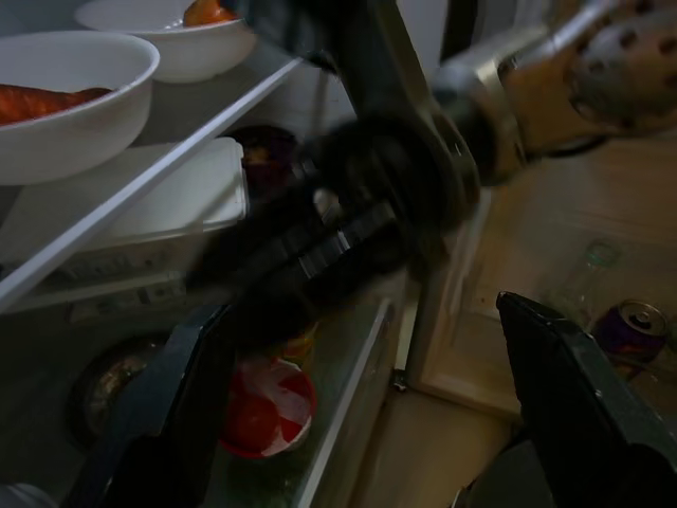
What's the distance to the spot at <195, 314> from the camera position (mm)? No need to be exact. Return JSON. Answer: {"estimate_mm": 92}
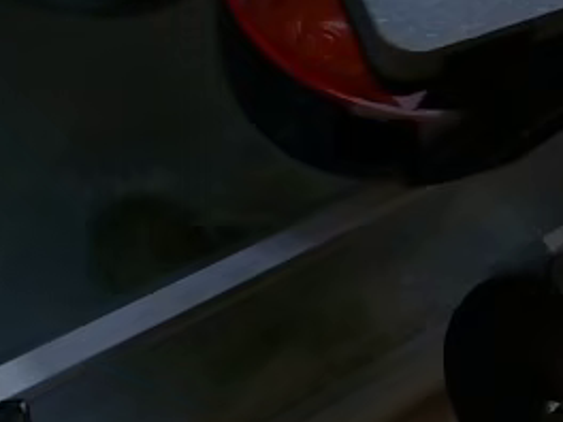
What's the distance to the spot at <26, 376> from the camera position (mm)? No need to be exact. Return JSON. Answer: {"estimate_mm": 301}
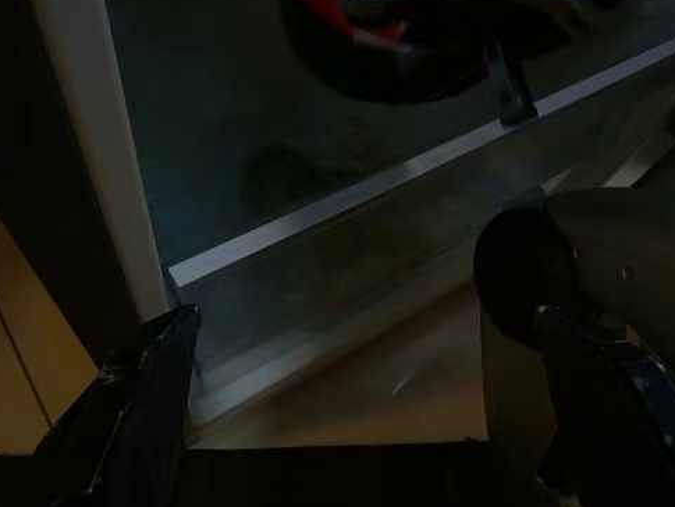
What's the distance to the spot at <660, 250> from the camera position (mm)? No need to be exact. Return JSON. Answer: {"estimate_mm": 261}
